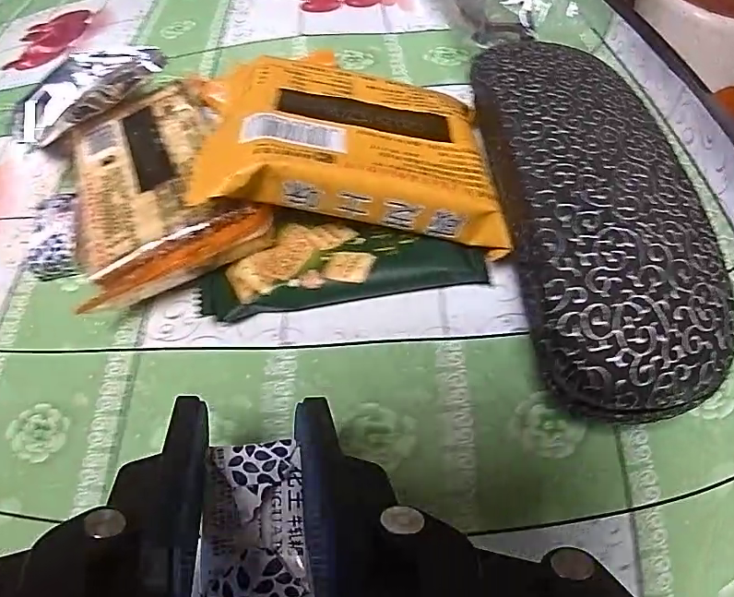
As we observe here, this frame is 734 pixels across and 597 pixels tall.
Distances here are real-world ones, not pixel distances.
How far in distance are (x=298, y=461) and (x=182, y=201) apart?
9.6cm

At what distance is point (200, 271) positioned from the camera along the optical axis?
0.565ft

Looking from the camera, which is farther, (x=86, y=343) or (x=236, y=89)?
(x=236, y=89)

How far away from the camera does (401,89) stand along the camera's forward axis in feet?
0.652

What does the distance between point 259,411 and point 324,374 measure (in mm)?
21

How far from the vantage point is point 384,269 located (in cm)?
17.2

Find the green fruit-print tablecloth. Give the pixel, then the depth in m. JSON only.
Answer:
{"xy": [47, 370], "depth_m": 0.161}

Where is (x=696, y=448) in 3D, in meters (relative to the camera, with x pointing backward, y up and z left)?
(-0.139, -0.043, -0.096)

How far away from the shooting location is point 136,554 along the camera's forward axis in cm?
7.0

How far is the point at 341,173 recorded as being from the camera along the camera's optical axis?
0.156 m

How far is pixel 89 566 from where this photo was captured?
0.063 m

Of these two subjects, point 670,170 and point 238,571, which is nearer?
point 238,571

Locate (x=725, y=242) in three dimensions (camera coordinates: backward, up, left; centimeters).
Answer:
(-15.3, 1.5, -11.5)

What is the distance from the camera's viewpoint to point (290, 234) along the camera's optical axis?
0.595ft

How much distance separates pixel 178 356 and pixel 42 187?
0.121 meters

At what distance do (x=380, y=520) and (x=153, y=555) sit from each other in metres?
0.033

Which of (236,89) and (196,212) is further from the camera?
(236,89)

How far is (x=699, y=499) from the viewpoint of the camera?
0.130 m
